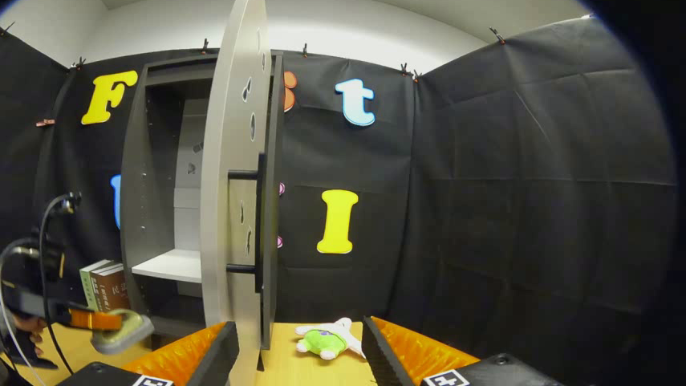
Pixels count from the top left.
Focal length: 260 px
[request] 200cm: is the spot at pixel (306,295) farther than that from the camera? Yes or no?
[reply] No.
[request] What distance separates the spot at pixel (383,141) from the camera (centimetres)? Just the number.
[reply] 123
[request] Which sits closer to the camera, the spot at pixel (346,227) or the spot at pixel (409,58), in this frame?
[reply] spot at pixel (346,227)
